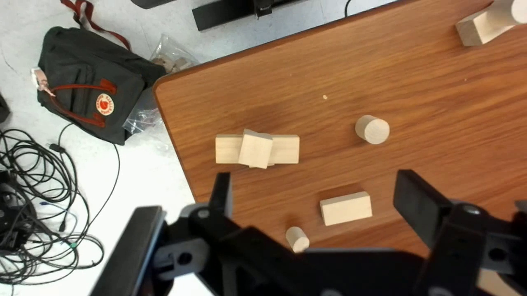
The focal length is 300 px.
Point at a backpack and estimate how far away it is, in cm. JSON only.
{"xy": [91, 78], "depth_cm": 86.8}
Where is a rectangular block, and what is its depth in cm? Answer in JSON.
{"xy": [347, 209], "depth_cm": 38.3}
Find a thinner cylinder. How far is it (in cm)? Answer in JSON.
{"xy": [297, 239], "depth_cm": 38.7}
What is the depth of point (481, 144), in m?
0.39
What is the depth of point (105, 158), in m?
1.10
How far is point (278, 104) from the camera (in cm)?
36.1
